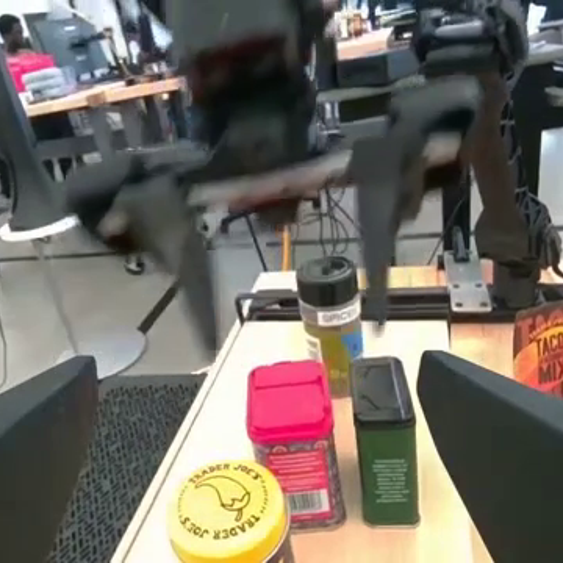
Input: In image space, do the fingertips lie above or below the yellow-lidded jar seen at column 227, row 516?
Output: above
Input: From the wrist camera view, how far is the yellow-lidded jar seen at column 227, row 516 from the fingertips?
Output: ~111 mm
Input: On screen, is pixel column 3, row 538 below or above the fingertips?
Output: below
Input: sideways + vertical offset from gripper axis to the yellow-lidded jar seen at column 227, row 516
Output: left 7 mm; down 95 mm
